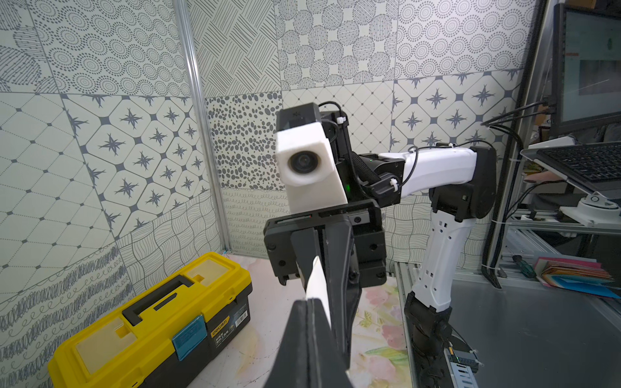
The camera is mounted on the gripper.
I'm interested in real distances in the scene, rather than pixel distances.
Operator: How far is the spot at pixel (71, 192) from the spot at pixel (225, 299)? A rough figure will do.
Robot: Approximately 41 centimetres.
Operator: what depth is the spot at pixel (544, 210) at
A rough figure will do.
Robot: Approximately 109 centimetres.
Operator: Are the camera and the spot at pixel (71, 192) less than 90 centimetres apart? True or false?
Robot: True.
